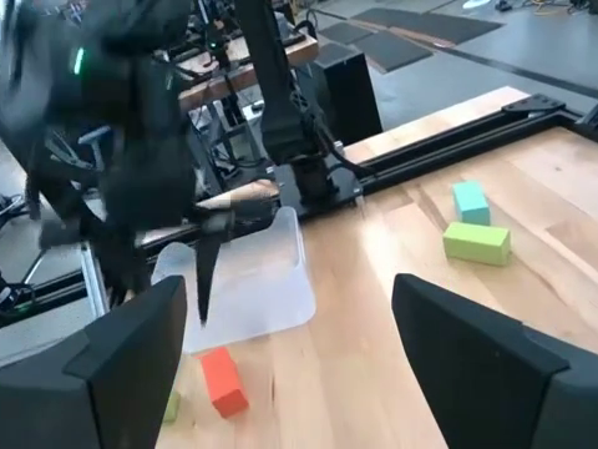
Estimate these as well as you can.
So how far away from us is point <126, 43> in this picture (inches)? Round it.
11 in
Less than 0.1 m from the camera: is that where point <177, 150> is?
no
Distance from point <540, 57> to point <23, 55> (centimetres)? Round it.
344 cm
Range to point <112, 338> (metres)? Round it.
0.07 m
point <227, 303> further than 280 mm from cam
yes
